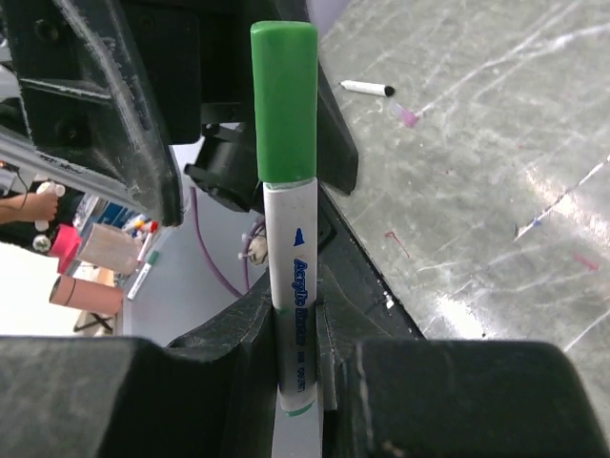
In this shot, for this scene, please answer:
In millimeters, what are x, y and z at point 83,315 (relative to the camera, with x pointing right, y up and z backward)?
(-1491, -574, -2414)

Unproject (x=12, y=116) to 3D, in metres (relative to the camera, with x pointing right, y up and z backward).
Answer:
(-0.331, 0.122, -0.409)

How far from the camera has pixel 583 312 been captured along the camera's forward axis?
24.9 centimetres

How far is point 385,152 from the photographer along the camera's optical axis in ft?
1.43

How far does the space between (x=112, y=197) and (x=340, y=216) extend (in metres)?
0.48

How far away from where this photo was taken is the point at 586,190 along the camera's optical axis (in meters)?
0.27

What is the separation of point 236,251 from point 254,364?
51.3cm

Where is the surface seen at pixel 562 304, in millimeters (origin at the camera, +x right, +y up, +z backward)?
(175, -54, -259)

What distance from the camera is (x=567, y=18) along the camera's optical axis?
1.100ft

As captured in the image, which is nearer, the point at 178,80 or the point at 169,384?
the point at 169,384

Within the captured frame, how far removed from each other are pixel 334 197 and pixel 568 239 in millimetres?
260

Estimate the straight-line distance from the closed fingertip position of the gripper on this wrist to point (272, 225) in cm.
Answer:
6.5

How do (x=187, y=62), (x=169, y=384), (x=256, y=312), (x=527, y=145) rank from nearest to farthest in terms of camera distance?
1. (x=169, y=384)
2. (x=256, y=312)
3. (x=187, y=62)
4. (x=527, y=145)

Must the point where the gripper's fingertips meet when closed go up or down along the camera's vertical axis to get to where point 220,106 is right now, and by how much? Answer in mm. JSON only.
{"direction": "up", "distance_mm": 74}

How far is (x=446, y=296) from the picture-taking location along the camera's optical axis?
12.62 inches

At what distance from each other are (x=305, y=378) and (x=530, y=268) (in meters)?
0.24

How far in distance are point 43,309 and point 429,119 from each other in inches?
106.37

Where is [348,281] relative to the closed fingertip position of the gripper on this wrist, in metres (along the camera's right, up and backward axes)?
(0.044, -0.039, -0.253)

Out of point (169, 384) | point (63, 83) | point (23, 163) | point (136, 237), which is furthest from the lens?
point (136, 237)

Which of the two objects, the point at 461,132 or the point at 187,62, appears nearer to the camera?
the point at 187,62

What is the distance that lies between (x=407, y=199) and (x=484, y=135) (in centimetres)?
9.4

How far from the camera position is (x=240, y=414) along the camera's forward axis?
0.06 metres

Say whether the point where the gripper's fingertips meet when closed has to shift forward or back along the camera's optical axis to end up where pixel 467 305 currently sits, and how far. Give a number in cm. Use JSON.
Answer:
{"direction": "forward", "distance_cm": 15.6}

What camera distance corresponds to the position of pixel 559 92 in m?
0.32

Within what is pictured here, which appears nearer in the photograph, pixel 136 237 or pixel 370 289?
pixel 370 289

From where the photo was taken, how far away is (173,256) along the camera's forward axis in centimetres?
73.9

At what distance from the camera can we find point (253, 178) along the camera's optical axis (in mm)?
422
